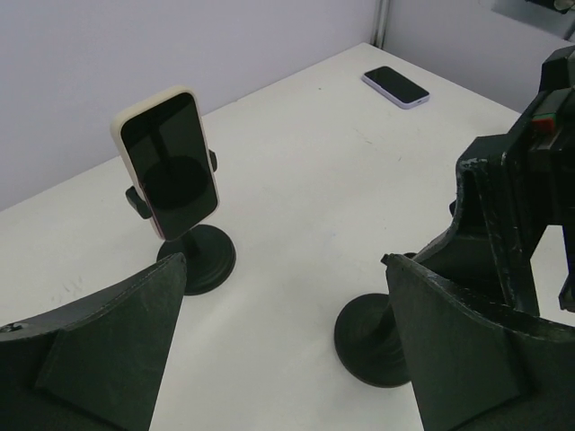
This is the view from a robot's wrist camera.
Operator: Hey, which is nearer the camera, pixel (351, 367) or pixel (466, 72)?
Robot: pixel (351, 367)
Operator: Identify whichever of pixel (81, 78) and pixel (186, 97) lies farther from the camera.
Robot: pixel (81, 78)
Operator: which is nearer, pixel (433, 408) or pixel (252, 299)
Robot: pixel (433, 408)
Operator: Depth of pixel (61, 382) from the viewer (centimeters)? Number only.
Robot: 7
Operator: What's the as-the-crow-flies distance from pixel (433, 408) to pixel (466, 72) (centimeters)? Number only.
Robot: 86
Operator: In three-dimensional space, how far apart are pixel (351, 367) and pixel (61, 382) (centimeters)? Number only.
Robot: 38
